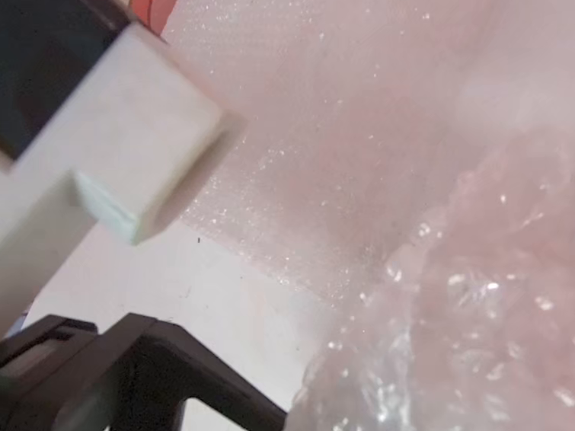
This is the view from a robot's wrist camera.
Compute the depth of the point at column 129, row 98 in camera coordinates.
Depth: 110 millimetres.
Does the camera see the point at column 353, row 1 at a greater distance than the point at column 202, row 106?
Yes.
how far apart the point at column 132, row 53 and the flat bubble sheet near column 338, row 65
About 240 millimetres.
Verify: the flat bubble sheet near column 338, row 65 has smaller depth from the camera than the point at column 132, row 53.
No.
What's the range from the camera to the point at column 368, row 144?
Around 282 millimetres.
Pick the nearer of the point at column 248, row 272 and the point at column 194, row 170.
That's the point at column 194, row 170.
